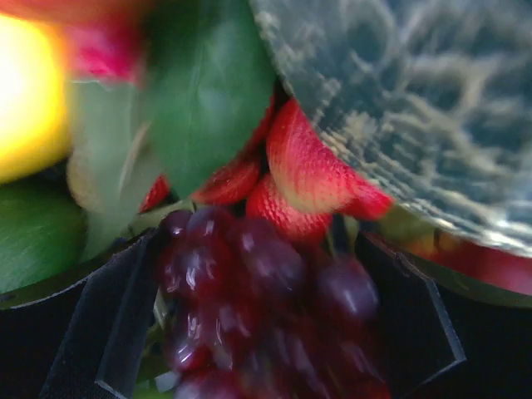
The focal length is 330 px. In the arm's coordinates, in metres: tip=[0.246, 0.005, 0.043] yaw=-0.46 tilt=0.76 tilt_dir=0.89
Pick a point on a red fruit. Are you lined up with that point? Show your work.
Red fruit: pixel (294, 224)
Where the gripper would land if lowered vertically: (259, 241)
Offset right in the image ≈ 0.006 m
Offset up in the image ≈ 0.014 m
Image right, in the arm's axes = (cos(yaw), sin(yaw)) = (cos(-0.46), sin(-0.46)) = (0.896, -0.444)
Image up, in the arm's axes = (-sin(yaw), cos(yaw)) = (0.444, 0.896)
Move = offset right · image right + offset up · image up = 0.006 · (0.896, -0.444) + 0.014 · (0.444, 0.896) = (0.012, 0.010) m
New position = tip + move = (0.246, 0.005) + (0.012, 0.010) = (0.258, 0.015) m
Length of the move = √(0.012² + 0.010²) = 0.016 m
Lined up (within 0.02 m)? 0.016 < 0.02, so yes
